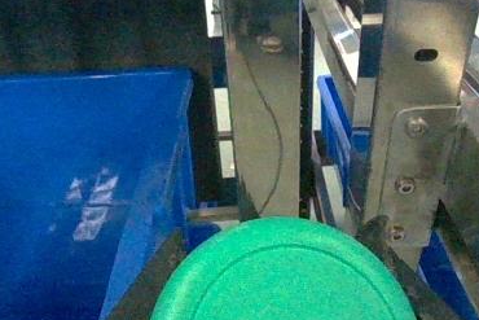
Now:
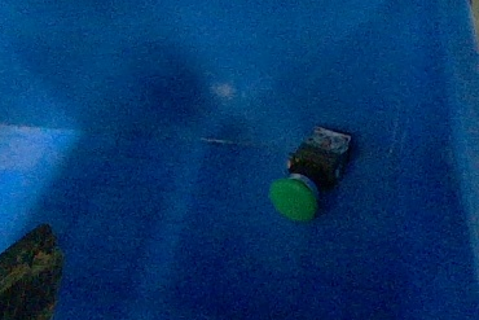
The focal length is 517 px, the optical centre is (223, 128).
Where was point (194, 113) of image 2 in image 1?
[40, 185]
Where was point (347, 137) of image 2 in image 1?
hidden
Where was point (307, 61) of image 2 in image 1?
[110, 141]
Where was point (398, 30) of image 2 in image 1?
[159, 117]
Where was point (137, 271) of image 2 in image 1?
out of view
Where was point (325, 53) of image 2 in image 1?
[120, 135]
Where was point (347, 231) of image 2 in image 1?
hidden
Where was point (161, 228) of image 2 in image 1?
[11, 268]
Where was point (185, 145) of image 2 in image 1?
[35, 211]
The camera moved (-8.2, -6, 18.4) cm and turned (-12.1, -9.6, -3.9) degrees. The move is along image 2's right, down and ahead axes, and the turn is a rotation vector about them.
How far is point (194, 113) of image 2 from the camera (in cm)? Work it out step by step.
Match in image 1: (40, 185)
Lens distortion: small
With the camera's turn undone = (40, 185) rotated by (12.1, 9.6, 3.9) degrees = (133, 66)
Parallax in x = 133 - 194 = -61 px
Pixels from centre = 133 - 223 = -90 px
Depth = (focal length · move right - pixels from centre · move ahead) / parallax = (517 · (-8.2) - (-90) · 18.4) / (-61) = (-4239.4 - (-1656)) / (-61) = -2583.4 / (-61) = 42.4 cm
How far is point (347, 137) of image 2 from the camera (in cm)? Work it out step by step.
Match in image 1: hidden, so can't triangulate
Depth ≈ 37.9 cm
